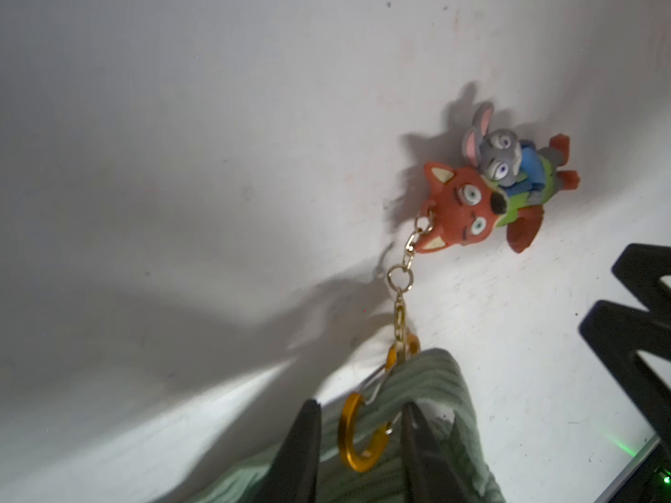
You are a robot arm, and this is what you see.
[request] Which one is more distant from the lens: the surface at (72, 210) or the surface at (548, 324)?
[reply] surface at (548, 324)
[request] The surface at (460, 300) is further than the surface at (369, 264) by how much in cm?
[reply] 2.2
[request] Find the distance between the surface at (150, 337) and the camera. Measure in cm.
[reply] 9.2
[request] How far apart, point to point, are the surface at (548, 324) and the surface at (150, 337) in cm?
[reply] 18.4
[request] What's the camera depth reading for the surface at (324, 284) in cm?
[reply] 10.7
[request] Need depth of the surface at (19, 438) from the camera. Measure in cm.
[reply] 8.8
